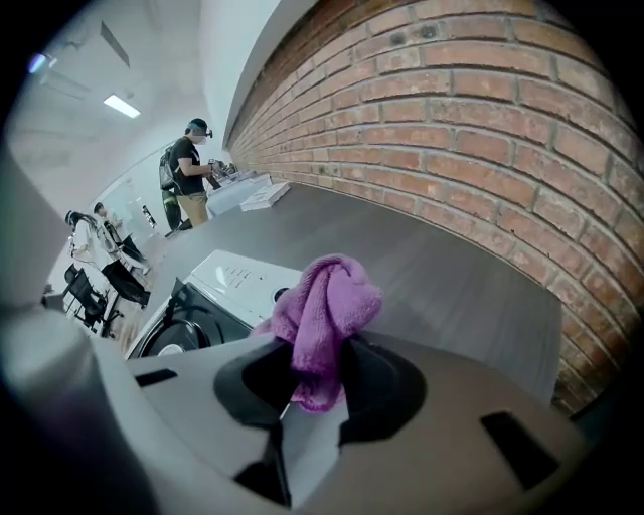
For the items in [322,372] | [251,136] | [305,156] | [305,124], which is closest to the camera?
[322,372]

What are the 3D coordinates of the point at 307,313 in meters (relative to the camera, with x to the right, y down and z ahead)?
(-0.008, 0.037, 0.090)

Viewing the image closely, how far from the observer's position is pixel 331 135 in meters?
0.463

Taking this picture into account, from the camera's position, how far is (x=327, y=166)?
1.891 ft

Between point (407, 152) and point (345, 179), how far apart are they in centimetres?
26.2

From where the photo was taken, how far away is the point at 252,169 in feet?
5.750

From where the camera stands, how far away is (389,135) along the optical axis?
1.010 feet

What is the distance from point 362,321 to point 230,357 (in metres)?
0.073

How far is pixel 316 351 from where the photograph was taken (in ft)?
0.257

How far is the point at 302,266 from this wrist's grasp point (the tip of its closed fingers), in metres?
0.217

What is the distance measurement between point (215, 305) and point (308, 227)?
317 millimetres

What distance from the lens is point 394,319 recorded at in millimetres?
199

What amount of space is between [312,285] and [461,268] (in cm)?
30.6

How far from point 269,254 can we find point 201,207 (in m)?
1.486

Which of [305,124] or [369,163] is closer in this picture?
[369,163]

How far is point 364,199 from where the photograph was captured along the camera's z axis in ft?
1.662

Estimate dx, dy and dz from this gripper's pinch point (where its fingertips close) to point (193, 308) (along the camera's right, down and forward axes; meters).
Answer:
(-0.172, 0.024, 0.064)

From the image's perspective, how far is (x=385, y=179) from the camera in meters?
0.395

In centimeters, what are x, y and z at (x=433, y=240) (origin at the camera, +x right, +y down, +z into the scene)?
(25.7, -3.0, 30.0)

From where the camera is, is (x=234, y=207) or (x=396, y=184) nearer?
(x=396, y=184)

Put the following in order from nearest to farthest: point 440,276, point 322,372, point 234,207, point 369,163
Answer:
1. point 322,372
2. point 440,276
3. point 369,163
4. point 234,207

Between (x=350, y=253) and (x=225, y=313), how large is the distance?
0.251 m

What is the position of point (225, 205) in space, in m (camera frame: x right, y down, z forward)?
(-0.821, -0.419, 1.161)

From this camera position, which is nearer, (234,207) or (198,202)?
(234,207)

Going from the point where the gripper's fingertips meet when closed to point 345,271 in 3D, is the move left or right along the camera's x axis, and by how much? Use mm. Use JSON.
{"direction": "right", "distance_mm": 25}

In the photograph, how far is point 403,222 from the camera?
1.215 ft

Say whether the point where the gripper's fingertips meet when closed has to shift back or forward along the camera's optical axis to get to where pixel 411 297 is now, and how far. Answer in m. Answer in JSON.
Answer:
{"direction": "forward", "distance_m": 0.112}
